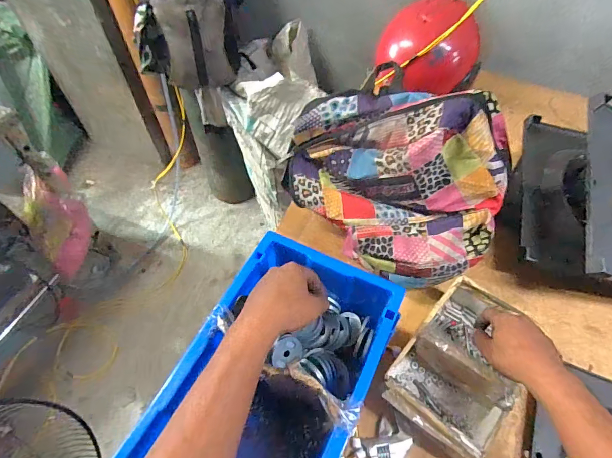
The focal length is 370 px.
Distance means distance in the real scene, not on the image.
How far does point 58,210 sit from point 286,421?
1167 mm

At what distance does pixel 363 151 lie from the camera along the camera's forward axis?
58.9 cm

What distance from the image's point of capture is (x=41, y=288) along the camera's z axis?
4.481 ft

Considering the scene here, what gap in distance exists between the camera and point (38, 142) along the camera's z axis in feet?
5.686

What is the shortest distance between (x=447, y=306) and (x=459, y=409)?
16.0 cm

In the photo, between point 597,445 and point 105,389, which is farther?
point 105,389

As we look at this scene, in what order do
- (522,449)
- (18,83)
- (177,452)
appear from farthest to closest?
(18,83)
(522,449)
(177,452)

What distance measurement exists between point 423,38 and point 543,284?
22.78 inches

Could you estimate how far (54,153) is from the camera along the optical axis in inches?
70.88

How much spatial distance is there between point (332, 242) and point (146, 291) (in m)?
1.156

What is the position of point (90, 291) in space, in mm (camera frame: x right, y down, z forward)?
(-850, 250, 1503)

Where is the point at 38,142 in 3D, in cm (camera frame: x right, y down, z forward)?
(-120.3, -39.2, 173.3)

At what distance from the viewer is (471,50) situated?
816 mm

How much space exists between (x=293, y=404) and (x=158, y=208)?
4.706ft

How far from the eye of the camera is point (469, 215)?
55.7 cm

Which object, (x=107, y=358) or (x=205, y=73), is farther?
(x=107, y=358)

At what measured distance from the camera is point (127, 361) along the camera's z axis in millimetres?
1455

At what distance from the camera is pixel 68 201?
3.942 ft

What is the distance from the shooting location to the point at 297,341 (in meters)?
0.520

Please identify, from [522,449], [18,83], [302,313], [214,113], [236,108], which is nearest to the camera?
[302,313]

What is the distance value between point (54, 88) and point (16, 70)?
0.499 ft

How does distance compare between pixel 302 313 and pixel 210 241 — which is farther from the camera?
pixel 210 241

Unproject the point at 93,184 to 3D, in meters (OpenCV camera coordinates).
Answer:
(-1.050, -0.219, 1.891)
